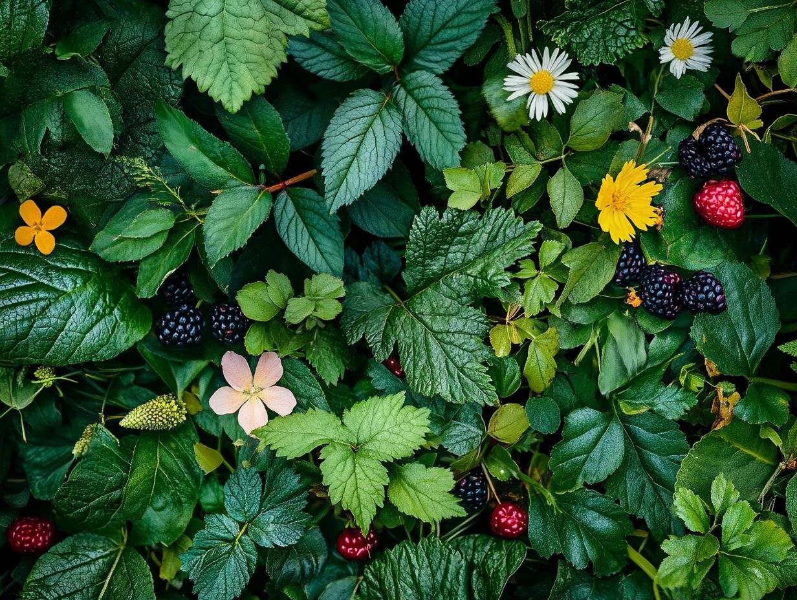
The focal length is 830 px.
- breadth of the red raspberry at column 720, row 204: 19 mm.
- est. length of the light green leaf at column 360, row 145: 43 mm.
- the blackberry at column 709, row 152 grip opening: 21 mm.
